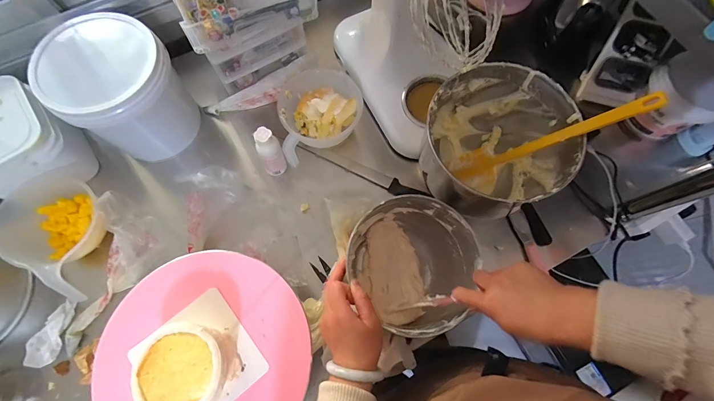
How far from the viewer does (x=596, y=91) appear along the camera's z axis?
68.6 cm

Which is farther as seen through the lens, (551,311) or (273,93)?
(273,93)

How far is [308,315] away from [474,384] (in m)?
0.29

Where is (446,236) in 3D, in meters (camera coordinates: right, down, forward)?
(0.156, 0.063, 0.580)

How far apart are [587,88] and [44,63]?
0.99m

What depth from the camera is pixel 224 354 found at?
1.339 feet

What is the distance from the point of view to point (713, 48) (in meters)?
0.40

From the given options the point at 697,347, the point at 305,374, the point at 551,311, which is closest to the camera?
the point at 697,347

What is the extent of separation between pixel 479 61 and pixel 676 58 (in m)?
0.40

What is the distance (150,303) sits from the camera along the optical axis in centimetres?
47.6

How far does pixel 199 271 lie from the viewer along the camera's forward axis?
48.8cm

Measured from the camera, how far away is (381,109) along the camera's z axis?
26.90 inches

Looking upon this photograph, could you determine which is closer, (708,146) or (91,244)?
(91,244)

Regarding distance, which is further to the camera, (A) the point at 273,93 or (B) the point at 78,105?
(A) the point at 273,93

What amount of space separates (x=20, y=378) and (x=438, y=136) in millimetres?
839

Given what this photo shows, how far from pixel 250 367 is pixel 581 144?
55.4 cm

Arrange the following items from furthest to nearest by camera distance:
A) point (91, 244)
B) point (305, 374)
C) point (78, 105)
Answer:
point (91, 244)
point (78, 105)
point (305, 374)

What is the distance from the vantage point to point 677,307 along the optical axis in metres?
0.29

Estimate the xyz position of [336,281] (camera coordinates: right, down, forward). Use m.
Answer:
(-0.027, 0.110, 0.450)

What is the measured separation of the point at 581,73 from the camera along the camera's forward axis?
716 mm

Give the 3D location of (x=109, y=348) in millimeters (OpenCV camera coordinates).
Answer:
(-338, 203, 453)

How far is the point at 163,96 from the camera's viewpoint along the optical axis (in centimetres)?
58.8

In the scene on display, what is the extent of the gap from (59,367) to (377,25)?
833mm
